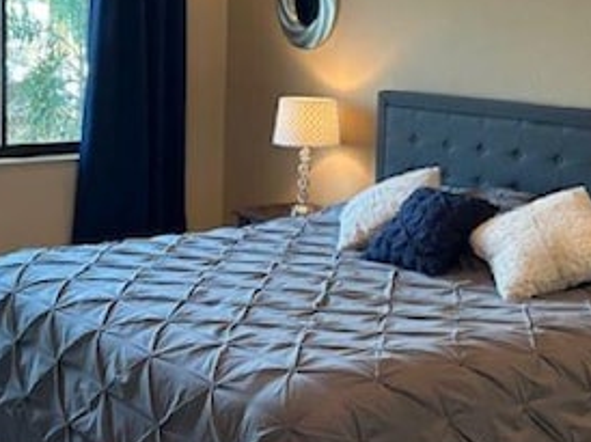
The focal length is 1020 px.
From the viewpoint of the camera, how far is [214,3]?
19.0 feet

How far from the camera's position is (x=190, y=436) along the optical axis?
2.48 m

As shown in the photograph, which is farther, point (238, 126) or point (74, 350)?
point (238, 126)

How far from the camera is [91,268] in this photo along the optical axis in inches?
134

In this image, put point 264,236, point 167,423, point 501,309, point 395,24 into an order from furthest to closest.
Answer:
point 395,24 > point 264,236 > point 501,309 > point 167,423

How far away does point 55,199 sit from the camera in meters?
5.42

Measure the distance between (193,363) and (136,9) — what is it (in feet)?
10.3

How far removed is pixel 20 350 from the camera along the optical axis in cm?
313

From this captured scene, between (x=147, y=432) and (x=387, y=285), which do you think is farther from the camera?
(x=387, y=285)

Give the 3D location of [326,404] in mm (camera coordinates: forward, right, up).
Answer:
(2368, 72, -414)

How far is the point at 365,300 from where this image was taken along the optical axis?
10.3ft

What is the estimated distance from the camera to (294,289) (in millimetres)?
3246

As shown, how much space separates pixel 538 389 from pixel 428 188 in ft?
4.10

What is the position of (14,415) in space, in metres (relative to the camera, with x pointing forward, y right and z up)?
(3.21, -0.86, -0.59)

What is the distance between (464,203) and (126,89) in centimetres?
239

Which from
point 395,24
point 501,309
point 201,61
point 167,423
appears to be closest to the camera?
point 167,423

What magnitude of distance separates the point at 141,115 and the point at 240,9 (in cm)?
88

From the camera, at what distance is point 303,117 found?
16.1 feet

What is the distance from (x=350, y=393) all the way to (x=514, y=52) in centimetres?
228

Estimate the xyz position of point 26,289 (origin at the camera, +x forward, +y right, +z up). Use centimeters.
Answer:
(326, -84, -21)

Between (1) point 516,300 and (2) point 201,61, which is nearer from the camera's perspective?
(1) point 516,300

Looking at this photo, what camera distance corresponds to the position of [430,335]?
109 inches

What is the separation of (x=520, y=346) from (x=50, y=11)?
139 inches
